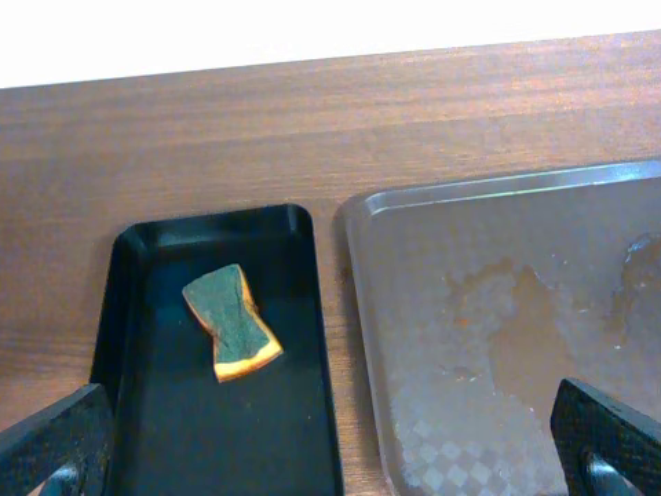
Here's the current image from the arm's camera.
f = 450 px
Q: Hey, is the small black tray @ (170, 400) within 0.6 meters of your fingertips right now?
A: yep
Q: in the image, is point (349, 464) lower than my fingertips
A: yep
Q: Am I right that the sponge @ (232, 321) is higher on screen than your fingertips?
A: yep
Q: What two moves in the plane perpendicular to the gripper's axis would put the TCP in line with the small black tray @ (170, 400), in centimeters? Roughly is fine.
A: 14 centimeters to the left; 20 centimeters down
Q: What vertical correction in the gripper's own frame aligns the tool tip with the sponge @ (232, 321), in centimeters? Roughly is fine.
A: 15 centimeters down
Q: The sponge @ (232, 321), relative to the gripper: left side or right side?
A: left
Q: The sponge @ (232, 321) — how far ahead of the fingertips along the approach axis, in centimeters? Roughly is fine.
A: 24 centimeters
